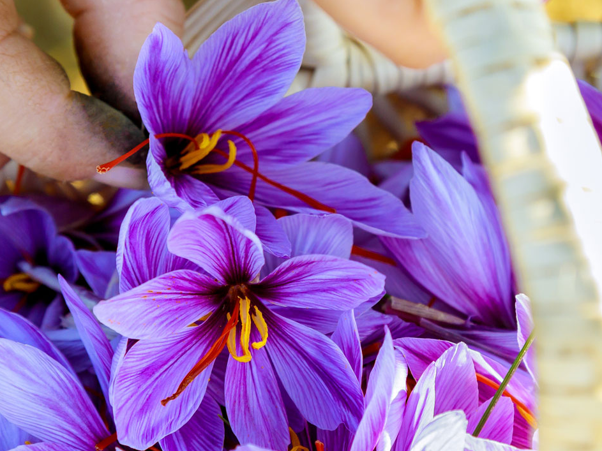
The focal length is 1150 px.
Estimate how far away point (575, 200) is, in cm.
14.6
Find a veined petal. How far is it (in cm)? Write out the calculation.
Position in the image: (457, 244)
Edges: (413, 146), (494, 325)
Size in pixels = √((494 - 413)² + (325 - 146)²) = 196 px
Real size ≈ 3.7 cm
Distance from the camera = focal length · real size / size in pixels = 1150 · 3.7 / 196 = 21.7 cm
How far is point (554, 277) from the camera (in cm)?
14.5
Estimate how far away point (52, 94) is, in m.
0.207
